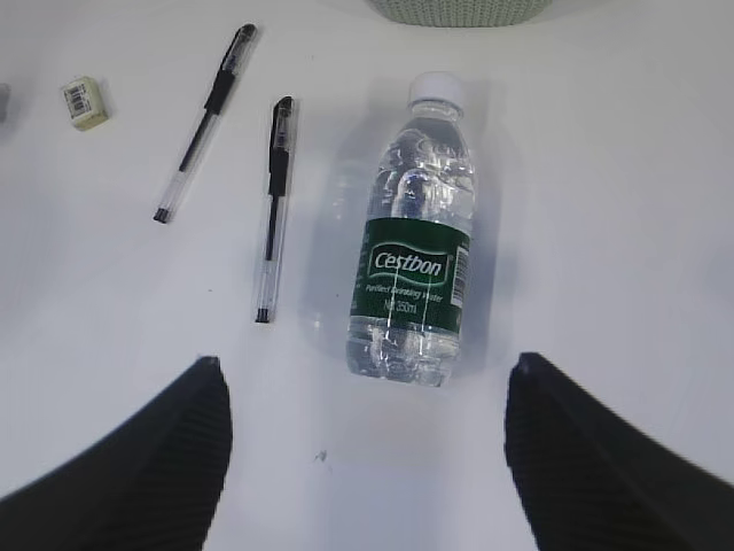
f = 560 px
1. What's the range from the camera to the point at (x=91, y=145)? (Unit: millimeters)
397
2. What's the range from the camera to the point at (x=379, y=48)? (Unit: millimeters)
381
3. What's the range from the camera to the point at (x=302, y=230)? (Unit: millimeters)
361
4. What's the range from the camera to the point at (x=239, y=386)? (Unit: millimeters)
344
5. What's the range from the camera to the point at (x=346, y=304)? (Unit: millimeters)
345
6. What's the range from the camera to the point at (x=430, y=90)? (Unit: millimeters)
322
